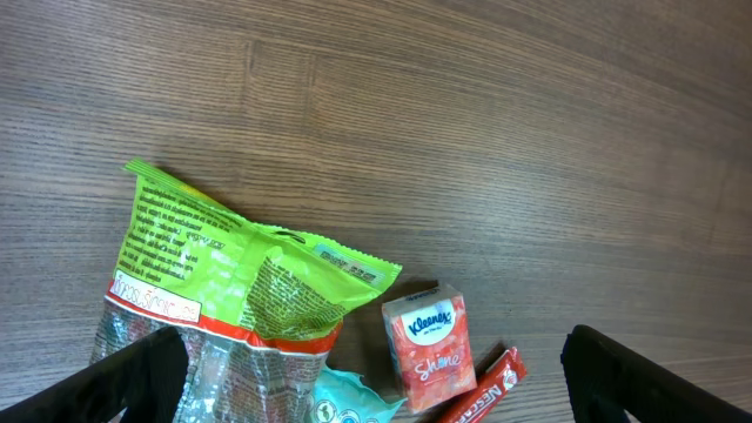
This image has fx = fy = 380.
[request] To push the green packet at (x=230, y=276) closer to the teal packet at (x=348, y=403), which way in the camera image should the gripper shove it, right or left?
1) left
2) right
[reply] 2)
[request] If a detector's box for the green packet at (x=230, y=276) landed squarely on the teal packet at (x=348, y=403), is the box displaced to the right or left of where it belongs?
1) left
2) right
[reply] 2)
[request] With y measured upward from the image's bottom edge, which of the green packet at (x=230, y=276) or the teal packet at (x=348, y=403) comes first when sorting by y descending?
1) the green packet
2) the teal packet
[reply] 1)
